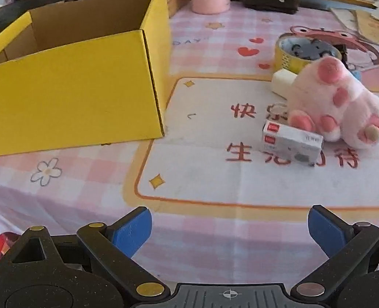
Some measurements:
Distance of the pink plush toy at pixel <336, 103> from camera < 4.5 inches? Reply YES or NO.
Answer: NO.
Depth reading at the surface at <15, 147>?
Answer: 10.8 inches.
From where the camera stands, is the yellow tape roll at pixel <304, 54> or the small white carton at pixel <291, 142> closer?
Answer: The small white carton.
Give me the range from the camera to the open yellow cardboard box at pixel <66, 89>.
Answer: 8.8 inches.
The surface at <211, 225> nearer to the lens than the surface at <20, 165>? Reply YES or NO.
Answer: YES.
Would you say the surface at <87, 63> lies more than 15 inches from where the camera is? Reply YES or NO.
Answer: NO.
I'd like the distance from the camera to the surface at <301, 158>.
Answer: 9.0 inches.
